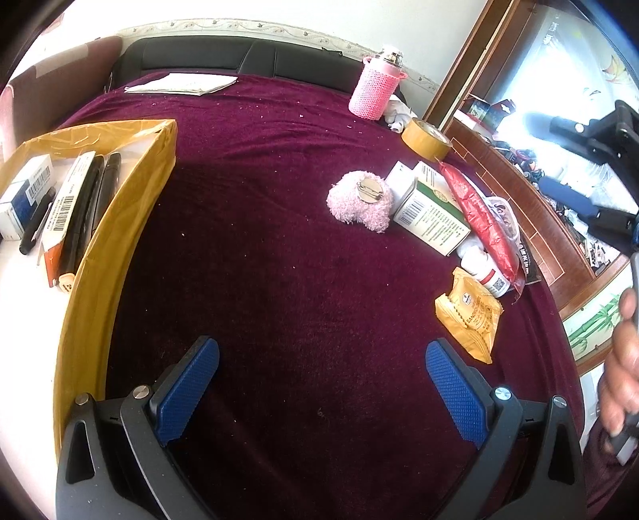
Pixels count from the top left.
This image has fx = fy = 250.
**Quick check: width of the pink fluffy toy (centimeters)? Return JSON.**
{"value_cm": 5.4}

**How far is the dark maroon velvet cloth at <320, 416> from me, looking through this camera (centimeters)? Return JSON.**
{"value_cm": 10.7}

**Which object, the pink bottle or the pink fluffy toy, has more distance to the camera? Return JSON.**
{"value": "pink bottle"}

